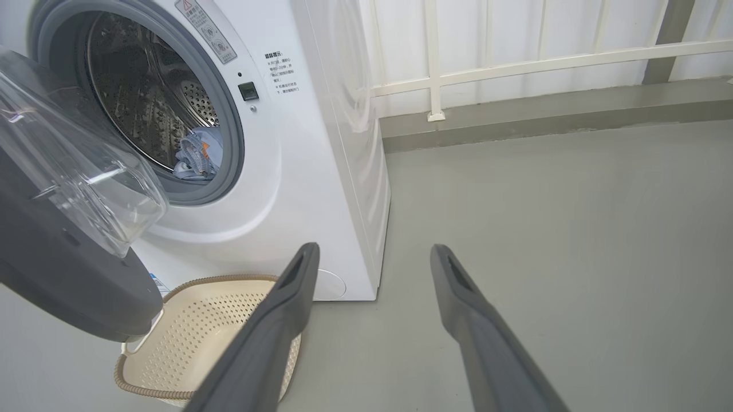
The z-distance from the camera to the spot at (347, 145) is 43.5 centimeters.
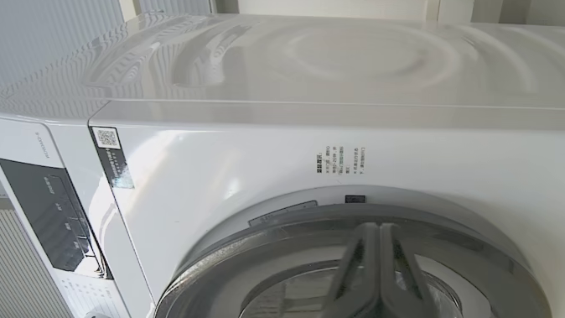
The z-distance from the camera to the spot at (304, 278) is 44.8 centimeters.
